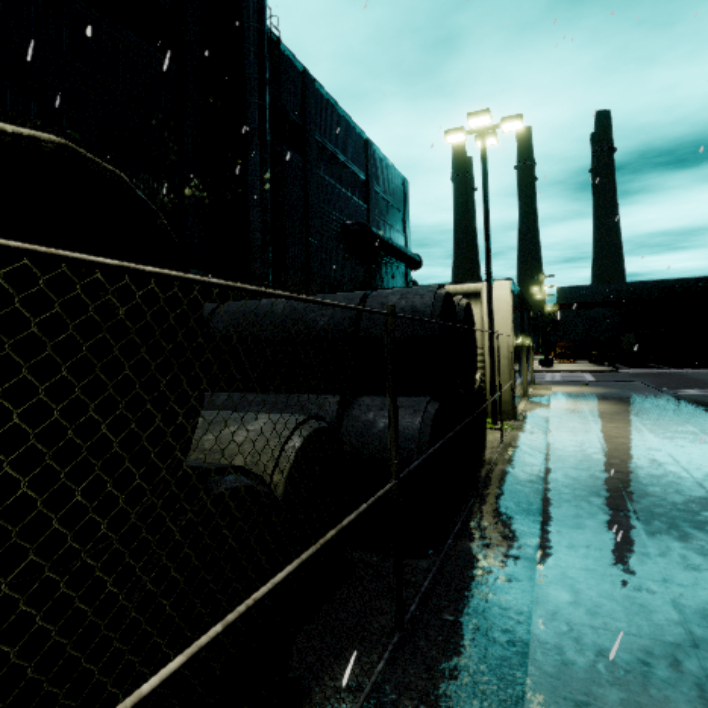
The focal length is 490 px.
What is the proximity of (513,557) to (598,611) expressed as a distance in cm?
167

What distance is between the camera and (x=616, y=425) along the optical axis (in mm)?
16095

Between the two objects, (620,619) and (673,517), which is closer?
(620,619)

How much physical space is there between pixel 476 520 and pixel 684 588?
2.82 metres

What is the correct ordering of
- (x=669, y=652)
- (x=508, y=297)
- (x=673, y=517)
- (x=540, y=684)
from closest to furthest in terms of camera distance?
(x=540, y=684), (x=669, y=652), (x=673, y=517), (x=508, y=297)

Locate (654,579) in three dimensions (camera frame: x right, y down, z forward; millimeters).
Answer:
(3191, 2401, 5721)

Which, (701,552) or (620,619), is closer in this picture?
(620,619)

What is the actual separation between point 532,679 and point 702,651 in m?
1.57

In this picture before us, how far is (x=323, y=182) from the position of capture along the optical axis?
2273 cm

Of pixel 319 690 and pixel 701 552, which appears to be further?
pixel 701 552

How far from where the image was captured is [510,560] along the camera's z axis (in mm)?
6572

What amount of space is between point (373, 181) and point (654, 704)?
28.3 m

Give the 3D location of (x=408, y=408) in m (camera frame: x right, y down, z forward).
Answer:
(0.74, 0.74, 7.04)

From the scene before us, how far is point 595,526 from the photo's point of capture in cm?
729

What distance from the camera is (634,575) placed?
5.82 meters

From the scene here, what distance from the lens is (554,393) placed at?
2651 centimetres

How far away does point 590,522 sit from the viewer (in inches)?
294

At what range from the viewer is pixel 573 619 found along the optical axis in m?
4.89

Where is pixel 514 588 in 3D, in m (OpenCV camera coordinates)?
(1.77, 2.61, 5.81)

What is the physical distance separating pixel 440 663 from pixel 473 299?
605 inches

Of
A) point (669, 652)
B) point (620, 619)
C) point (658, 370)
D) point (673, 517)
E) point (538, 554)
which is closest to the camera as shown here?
point (669, 652)

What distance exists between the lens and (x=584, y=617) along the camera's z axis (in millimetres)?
4917

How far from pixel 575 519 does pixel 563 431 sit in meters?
8.00
